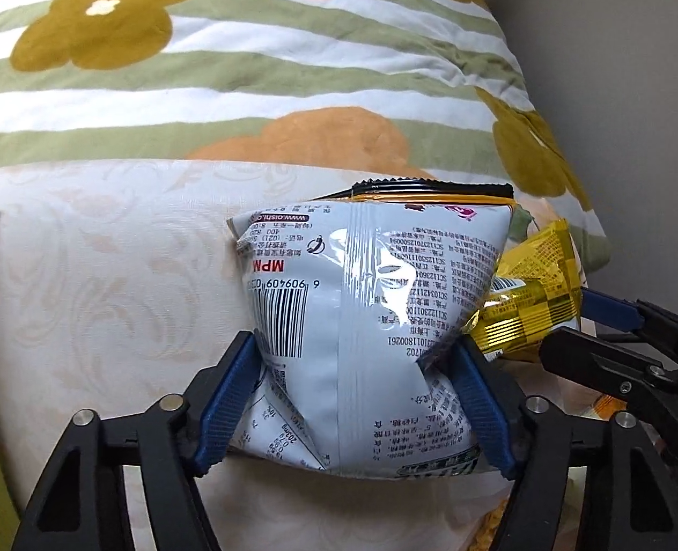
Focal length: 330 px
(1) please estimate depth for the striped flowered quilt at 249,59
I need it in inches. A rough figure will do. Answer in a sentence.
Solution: The camera is separated from the striped flowered quilt at 249,59 by 14 inches.
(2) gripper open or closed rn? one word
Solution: open
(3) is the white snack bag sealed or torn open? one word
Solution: sealed
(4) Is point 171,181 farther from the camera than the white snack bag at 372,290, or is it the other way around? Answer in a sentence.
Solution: Between point 171,181 and the white snack bag at 372,290, the more distant from the lens is point 171,181.
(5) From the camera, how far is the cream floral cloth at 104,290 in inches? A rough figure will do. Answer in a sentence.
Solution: The cream floral cloth at 104,290 is at a depth of 5 inches.
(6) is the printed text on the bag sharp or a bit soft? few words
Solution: a bit soft
